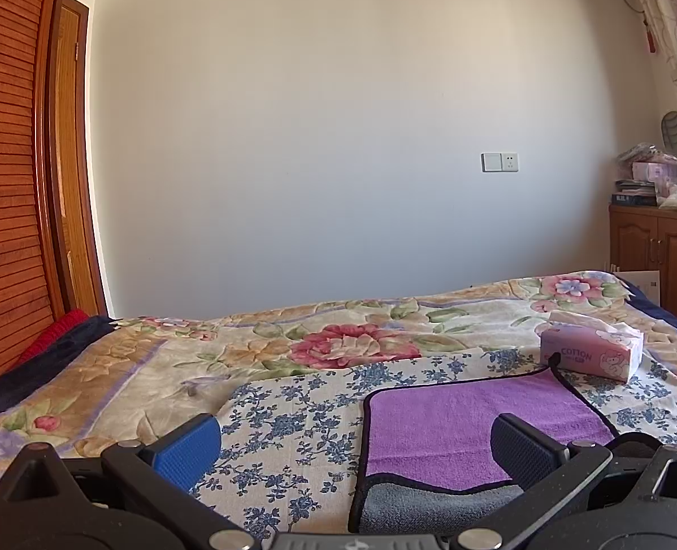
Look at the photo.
**Please determine how far apart pixel [365, 144] and the blue-flowered bedsheet at [291, 425] are. Report lengths in m. Round it.**
I get 1.5 meters.

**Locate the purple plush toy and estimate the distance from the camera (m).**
I don't see a purple plush toy.

**Is it more than 3 meters from the camera to pixel [67, 20]?**
No.

